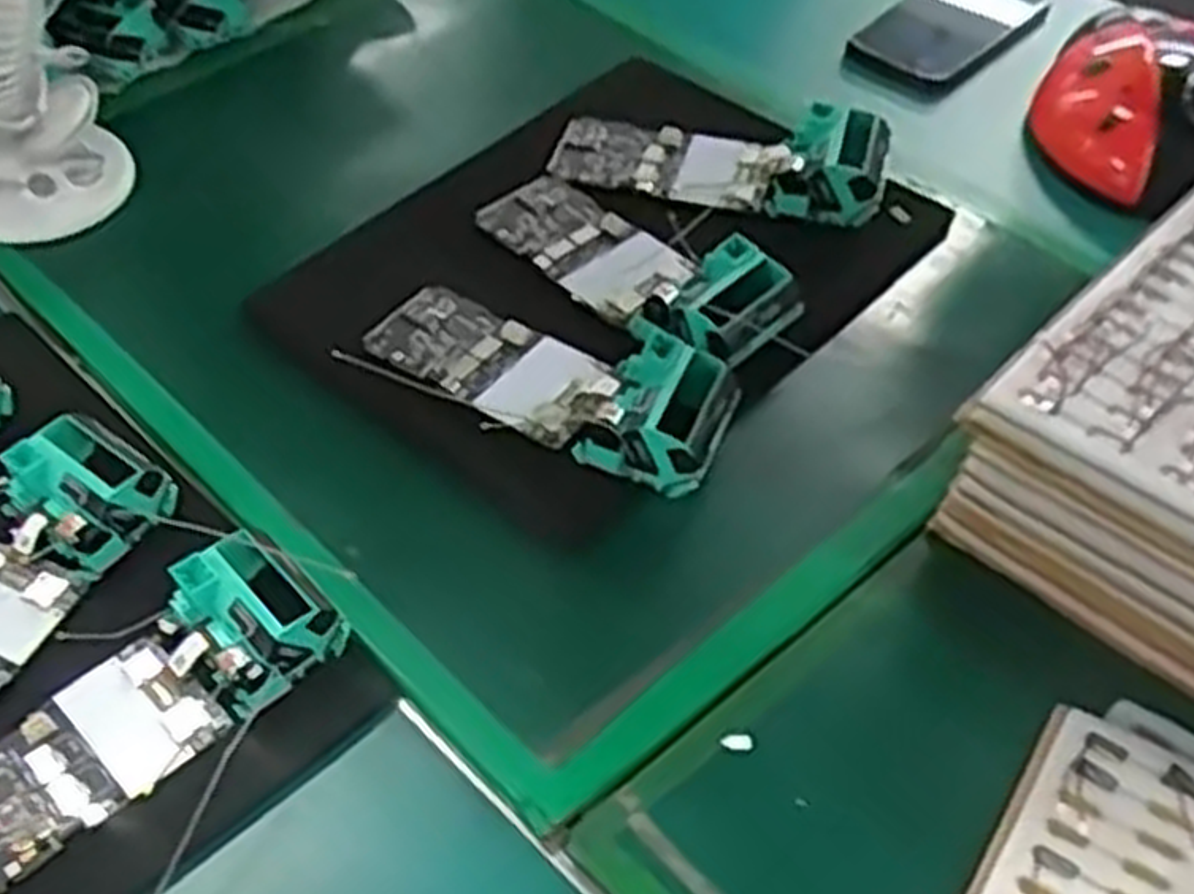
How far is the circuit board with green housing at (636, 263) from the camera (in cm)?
68.3
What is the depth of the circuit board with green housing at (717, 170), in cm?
73.8
